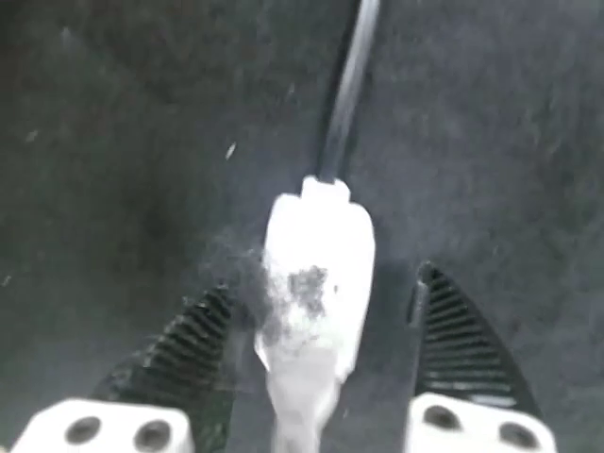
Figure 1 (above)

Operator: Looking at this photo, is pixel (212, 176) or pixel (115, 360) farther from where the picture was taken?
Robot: Pixel (115, 360)
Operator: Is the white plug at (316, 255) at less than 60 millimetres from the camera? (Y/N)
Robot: N
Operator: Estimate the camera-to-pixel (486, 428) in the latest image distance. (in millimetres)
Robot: 73 millimetres
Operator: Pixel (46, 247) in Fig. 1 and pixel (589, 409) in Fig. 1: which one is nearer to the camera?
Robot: Pixel (46, 247) in Fig. 1
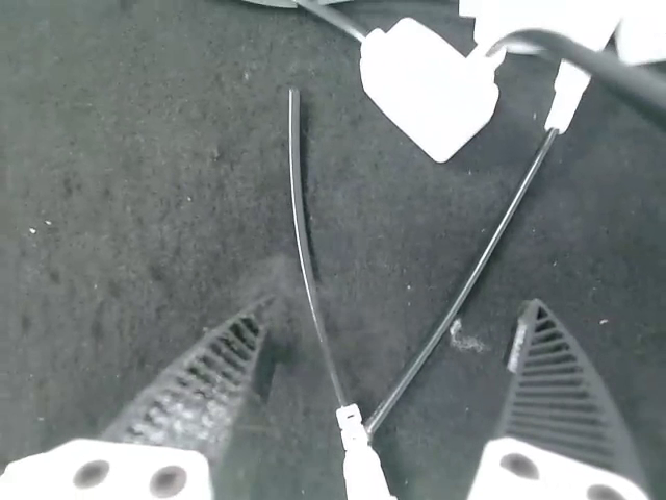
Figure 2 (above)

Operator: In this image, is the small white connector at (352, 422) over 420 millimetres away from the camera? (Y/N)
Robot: N
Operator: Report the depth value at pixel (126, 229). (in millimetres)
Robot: 205 millimetres
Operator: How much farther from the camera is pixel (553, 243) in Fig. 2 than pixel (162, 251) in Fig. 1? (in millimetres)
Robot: 41 millimetres
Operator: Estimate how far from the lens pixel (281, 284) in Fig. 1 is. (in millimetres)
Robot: 124 millimetres
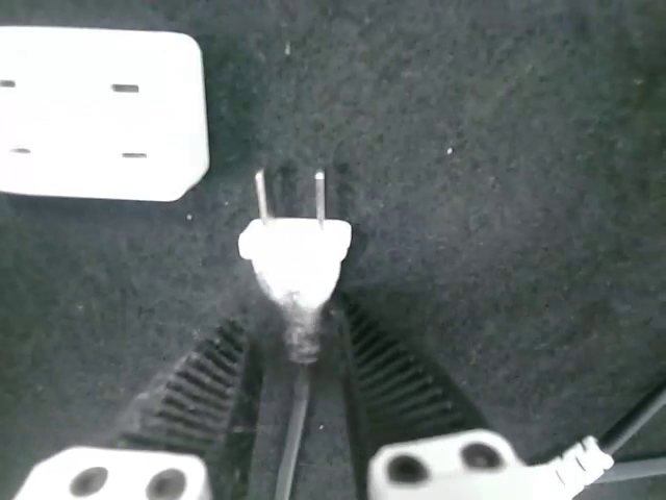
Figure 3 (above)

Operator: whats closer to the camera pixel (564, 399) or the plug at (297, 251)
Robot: The plug at (297, 251)
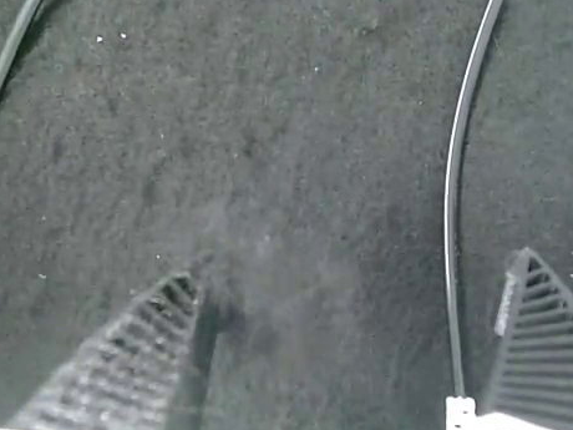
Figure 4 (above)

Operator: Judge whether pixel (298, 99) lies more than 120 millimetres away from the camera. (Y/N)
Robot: Y
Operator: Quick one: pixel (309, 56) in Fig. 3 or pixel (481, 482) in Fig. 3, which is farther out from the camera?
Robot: Pixel (309, 56) in Fig. 3
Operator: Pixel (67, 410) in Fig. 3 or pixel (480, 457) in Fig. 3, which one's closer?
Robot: Pixel (480, 457) in Fig. 3
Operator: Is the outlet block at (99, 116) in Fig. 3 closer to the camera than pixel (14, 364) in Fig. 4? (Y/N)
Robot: Y
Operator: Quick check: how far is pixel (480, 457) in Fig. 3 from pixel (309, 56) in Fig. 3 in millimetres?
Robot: 82 millimetres
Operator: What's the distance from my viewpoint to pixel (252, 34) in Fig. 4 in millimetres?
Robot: 187 millimetres
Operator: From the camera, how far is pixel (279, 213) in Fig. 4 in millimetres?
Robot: 176 millimetres
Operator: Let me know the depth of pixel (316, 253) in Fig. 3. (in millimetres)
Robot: 108 millimetres
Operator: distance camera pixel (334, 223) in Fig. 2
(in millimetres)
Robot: 190 millimetres
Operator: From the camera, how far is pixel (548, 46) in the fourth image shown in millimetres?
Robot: 177 millimetres
